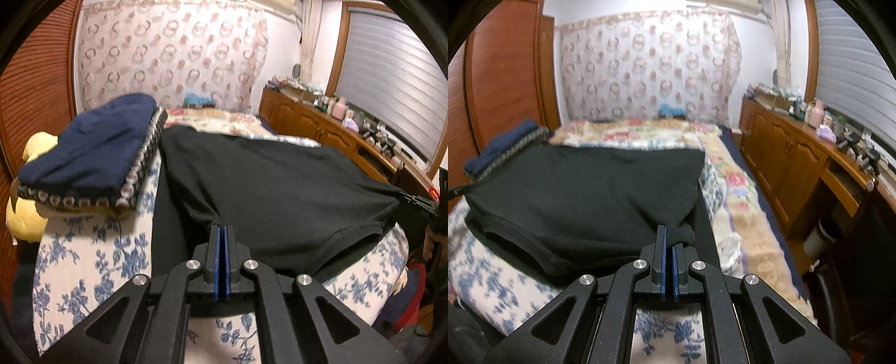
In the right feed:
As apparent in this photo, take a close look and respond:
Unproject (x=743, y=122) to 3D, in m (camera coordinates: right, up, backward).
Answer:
(0.959, 0.782, -1.902)

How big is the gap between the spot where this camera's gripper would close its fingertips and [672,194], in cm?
10.5

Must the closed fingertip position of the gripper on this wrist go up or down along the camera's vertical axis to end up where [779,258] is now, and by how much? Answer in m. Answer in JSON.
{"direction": "down", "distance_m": 0.198}

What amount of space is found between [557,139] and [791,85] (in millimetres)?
2336

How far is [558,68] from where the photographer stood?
1572 mm

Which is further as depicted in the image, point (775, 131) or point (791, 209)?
point (775, 131)

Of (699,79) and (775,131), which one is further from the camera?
(699,79)

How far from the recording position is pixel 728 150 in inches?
41.75

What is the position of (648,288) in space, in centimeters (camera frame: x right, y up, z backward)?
(-0.8, -4.4, -6.4)

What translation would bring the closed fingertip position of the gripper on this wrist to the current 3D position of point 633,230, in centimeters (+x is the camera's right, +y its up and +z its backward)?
(-3.9, -1.4, -5.6)

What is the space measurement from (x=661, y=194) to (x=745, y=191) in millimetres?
605

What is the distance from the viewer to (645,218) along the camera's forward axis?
0.658ft

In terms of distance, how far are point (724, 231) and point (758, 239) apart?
0.128 m

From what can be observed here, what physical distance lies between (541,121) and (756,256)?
1702mm

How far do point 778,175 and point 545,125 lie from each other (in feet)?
6.697

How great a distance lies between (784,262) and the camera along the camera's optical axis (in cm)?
42.1

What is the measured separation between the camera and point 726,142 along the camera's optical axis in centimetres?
117.1

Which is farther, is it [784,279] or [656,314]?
[784,279]

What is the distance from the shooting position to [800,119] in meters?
1.106

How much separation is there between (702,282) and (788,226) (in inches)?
51.95

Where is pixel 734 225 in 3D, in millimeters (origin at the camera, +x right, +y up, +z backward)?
(231, -138, -553)

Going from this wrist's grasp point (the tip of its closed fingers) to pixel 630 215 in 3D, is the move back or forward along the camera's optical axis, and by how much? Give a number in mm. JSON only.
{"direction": "forward", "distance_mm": 76}

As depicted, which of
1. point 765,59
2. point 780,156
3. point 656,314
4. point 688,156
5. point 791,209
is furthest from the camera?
point 765,59

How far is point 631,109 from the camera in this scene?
2009 millimetres

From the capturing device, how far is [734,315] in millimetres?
44

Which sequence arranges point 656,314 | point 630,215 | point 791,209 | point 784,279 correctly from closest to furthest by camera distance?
point 656,314, point 630,215, point 784,279, point 791,209

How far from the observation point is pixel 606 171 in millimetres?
294
